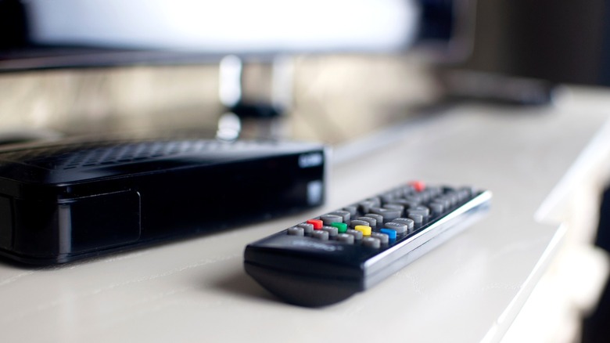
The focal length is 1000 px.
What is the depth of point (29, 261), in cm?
44.4
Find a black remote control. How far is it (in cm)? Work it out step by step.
Pixel: (361, 243)
Opposite edges: (258, 280), (490, 193)
Size in the image = √((490 − 258)² + (280 − 193)²) = 248 px
True size ≈ 10.8 cm
Depth = focal length × true size / size in the image = 1000 × 10.8 / 248 = 43.5 cm
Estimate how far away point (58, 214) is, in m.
0.436
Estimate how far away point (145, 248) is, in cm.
48.2
